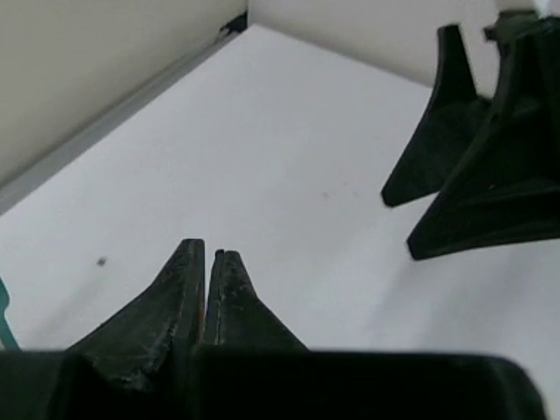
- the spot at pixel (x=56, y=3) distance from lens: 64.9 cm
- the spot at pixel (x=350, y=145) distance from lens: 78.4 cm
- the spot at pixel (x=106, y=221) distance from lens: 66.3 cm
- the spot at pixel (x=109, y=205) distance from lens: 68.0 cm
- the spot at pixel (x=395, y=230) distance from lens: 68.7 cm
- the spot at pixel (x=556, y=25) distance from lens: 26.4 cm
